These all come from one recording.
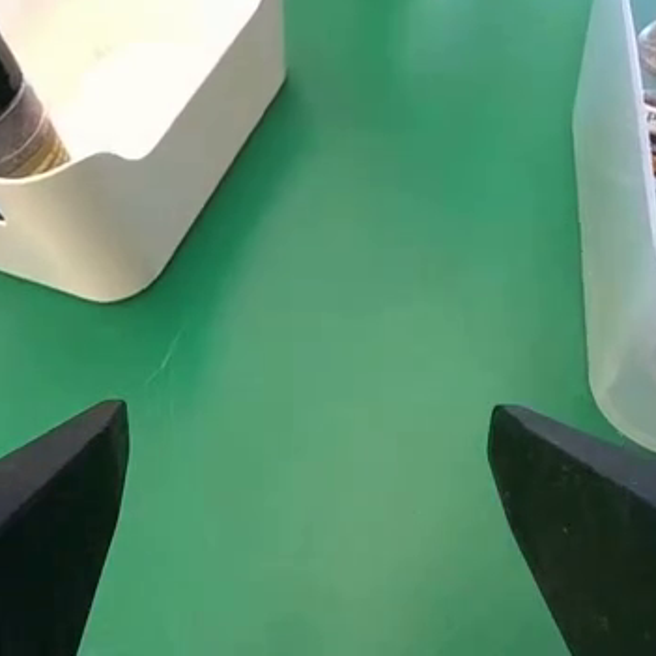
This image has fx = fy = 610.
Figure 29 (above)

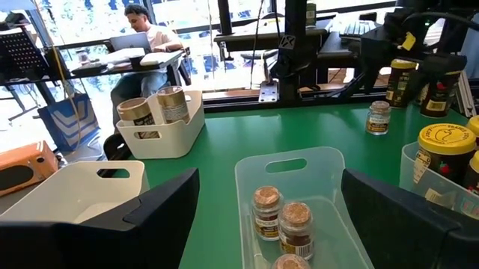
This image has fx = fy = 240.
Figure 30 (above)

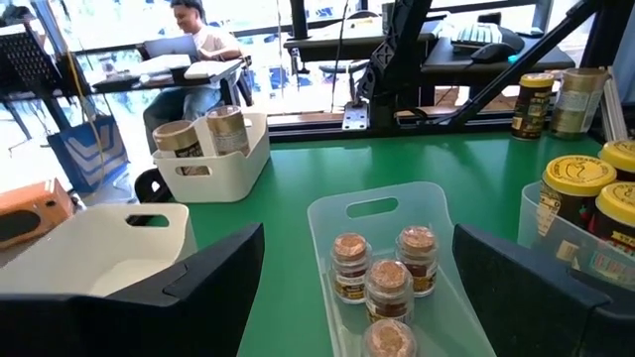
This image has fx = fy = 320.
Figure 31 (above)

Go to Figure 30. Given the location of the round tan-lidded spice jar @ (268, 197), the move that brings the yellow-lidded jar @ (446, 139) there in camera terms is 19.2 cm left, 6.8 cm down and 2.0 cm forward.
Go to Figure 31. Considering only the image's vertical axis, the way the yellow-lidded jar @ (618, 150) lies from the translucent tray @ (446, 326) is up.
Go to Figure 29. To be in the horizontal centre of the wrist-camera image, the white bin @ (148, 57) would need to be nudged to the right.
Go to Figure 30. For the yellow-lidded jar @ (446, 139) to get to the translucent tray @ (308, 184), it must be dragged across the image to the left.
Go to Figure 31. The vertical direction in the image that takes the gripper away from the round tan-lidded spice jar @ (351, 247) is up.
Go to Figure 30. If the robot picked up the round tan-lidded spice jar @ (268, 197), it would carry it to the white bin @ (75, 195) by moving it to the left in the frame.
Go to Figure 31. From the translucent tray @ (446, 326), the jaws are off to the left as seen in the photo.
